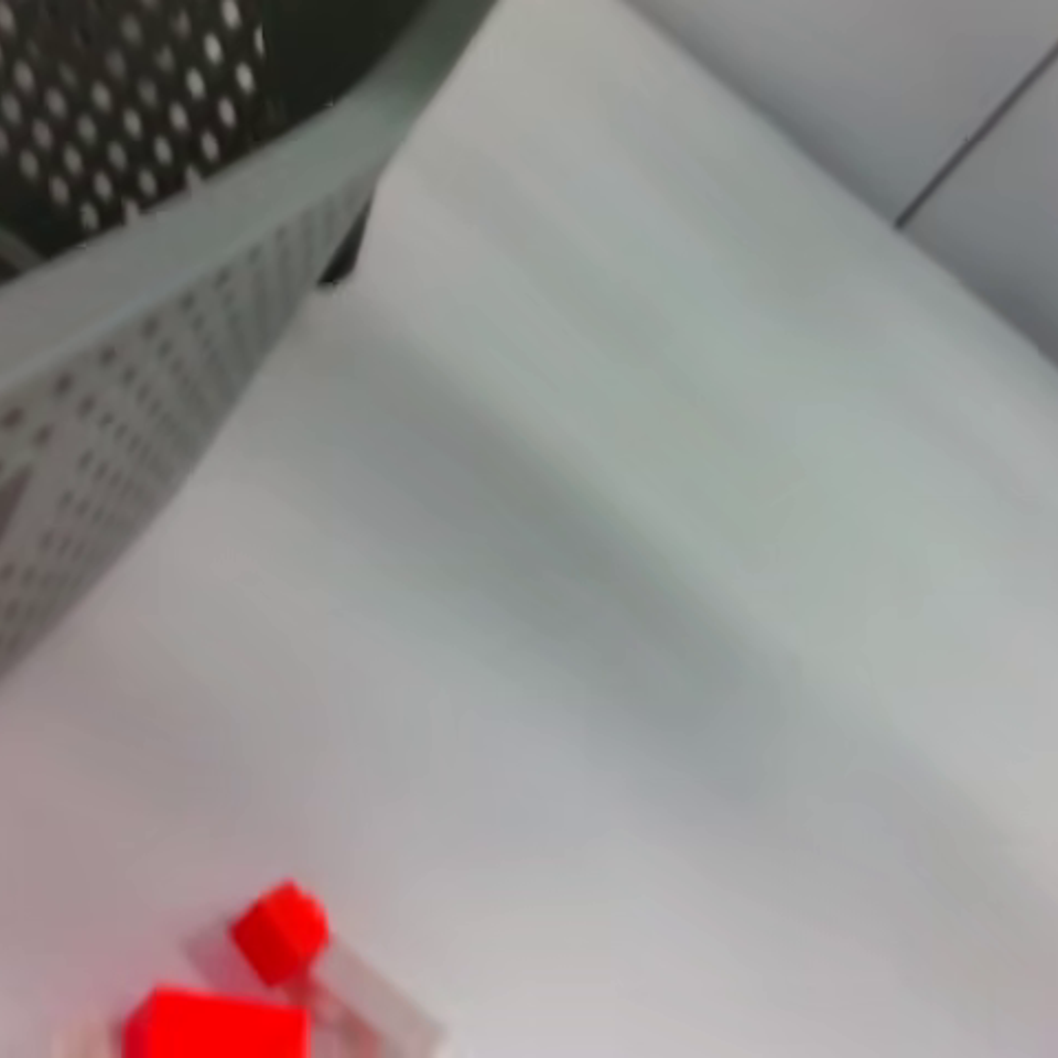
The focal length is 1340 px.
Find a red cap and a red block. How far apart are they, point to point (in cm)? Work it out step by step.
Red cap: pixel (281, 929), depth ≈ 27.7 cm
Red block: pixel (210, 1026), depth ≈ 25.7 cm
Gap in the image plane ≈ 1.5 cm
Depth gap = 27.7 − 25.7 = 2.0 cm
Distance = √(gap in the image plane² + depth gap²) = √(1.5² + 2.0²) = 2.5 cm
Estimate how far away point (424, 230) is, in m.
0.50
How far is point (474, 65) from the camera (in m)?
0.61
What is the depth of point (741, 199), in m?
0.68
